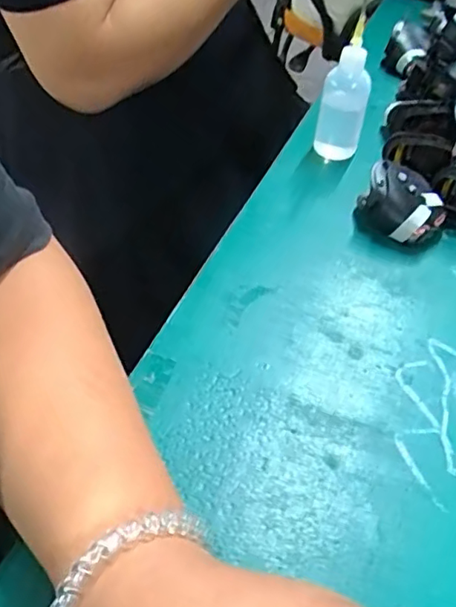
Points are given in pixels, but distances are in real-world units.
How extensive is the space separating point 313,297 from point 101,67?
34.1cm

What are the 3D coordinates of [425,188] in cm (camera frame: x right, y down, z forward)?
(14.6, -8.4, 42.4)

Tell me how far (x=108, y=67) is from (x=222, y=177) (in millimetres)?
287

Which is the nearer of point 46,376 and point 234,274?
point 46,376

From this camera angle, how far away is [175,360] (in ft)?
1.09

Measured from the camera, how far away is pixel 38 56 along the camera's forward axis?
1.842 feet

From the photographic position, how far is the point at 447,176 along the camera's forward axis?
1.434 feet

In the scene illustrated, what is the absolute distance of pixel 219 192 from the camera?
0.84 meters

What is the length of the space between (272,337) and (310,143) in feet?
0.76

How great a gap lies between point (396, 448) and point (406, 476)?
1.7 centimetres

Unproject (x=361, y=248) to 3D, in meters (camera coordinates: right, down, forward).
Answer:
(0.097, -0.040, 0.418)

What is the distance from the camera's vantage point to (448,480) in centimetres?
28.6

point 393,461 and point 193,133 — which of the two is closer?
point 393,461

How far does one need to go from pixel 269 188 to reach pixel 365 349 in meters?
0.18

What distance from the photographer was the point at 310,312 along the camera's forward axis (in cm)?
36.5

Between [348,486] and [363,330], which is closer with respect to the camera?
[348,486]

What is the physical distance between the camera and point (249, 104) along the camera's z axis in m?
0.74

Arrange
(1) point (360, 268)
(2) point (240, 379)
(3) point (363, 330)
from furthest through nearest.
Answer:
(1) point (360, 268) → (3) point (363, 330) → (2) point (240, 379)

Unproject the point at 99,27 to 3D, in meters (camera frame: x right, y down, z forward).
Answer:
(-0.117, -0.251, 0.539)

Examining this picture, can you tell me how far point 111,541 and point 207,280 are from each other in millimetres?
225

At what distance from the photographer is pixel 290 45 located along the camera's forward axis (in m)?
1.76

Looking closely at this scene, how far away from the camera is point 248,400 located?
1.033ft

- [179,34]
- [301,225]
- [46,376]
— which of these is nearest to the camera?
[46,376]
